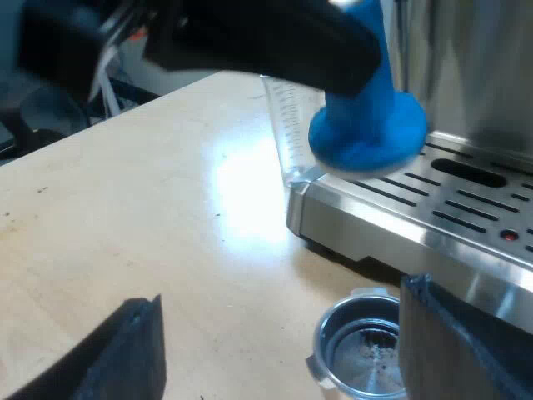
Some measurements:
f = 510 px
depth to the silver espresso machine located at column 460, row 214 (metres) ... 0.335
